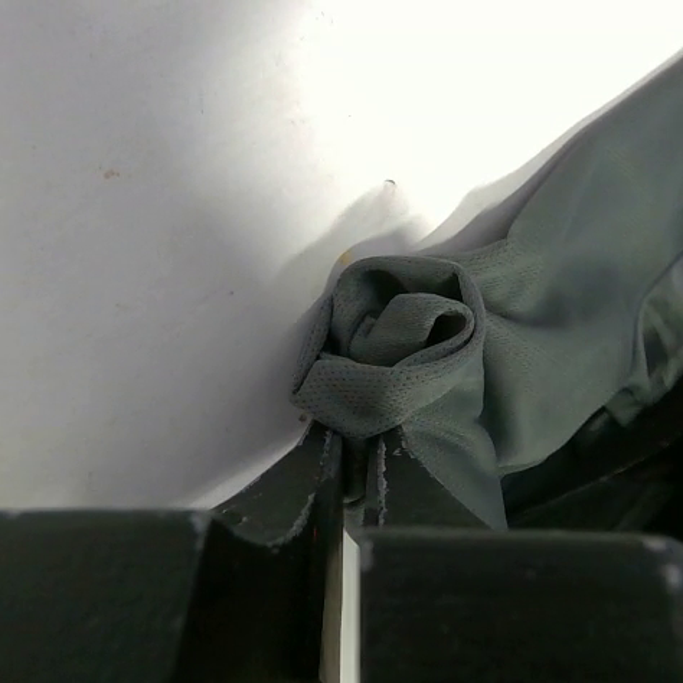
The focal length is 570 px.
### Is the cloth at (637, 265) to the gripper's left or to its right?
Right.

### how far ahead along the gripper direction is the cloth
Roughly 63 millimeters.

